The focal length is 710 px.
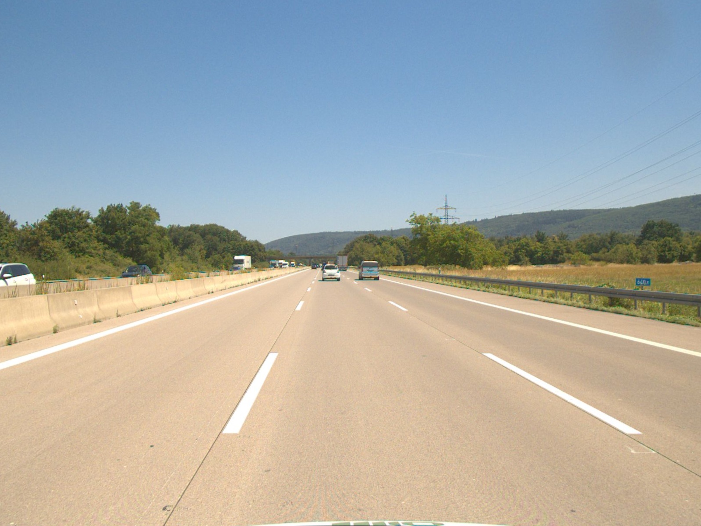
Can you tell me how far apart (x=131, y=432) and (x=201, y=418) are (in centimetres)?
77

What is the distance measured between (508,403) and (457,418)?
1082mm

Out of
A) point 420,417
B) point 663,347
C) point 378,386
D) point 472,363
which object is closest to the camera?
point 420,417

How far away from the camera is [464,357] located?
11776mm

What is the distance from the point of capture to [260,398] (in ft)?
26.7

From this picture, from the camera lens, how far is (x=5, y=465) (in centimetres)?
545

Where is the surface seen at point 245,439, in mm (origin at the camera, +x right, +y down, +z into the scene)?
(-928, 1481, 6229)

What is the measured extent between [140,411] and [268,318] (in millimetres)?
12527

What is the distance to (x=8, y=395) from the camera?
8.46 m

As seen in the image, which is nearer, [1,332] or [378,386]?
[378,386]

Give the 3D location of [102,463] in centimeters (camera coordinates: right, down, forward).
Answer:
(-194, 149, 554)

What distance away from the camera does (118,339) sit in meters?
14.7

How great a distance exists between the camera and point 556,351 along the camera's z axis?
41.5 feet

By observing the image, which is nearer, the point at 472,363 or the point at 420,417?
the point at 420,417

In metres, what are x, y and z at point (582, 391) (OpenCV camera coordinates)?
(2.82, 1.49, 8.62)

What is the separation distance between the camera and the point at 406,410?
24.5ft

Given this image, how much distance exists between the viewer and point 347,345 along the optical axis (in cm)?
1349

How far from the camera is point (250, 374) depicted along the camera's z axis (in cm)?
994

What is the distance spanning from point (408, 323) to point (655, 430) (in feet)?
40.1

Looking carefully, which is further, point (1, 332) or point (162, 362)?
point (1, 332)

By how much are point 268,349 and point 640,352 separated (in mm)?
6619

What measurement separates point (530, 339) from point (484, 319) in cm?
532

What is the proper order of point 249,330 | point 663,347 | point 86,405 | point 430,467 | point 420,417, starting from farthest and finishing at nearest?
point 249,330
point 663,347
point 86,405
point 420,417
point 430,467
